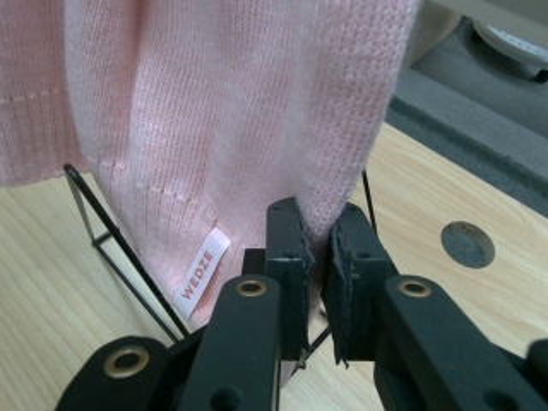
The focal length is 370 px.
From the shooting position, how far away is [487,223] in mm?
353

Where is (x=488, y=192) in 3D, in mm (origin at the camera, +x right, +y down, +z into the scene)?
(220, -13, 375)

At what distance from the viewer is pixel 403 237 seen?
33.9cm

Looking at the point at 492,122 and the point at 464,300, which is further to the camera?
the point at 492,122

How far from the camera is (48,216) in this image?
13.08 inches

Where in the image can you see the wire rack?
[124, 257]

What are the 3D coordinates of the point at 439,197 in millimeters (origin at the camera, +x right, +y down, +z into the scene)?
(165, -8, 368)

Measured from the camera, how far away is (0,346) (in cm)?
26.8

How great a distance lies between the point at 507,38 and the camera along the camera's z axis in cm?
146.3

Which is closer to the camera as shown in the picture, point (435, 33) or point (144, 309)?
point (144, 309)

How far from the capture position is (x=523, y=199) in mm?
1125

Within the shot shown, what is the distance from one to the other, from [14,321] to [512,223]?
17.18 inches

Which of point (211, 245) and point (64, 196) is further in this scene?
point (64, 196)

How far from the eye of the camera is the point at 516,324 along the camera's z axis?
0.296 metres

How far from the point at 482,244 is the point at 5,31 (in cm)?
37.0

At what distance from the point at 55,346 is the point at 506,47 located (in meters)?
1.791

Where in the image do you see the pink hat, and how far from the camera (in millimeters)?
(192, 110), 151 millimeters

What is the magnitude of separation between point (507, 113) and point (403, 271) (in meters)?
1.340

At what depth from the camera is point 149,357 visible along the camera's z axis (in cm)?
5.6
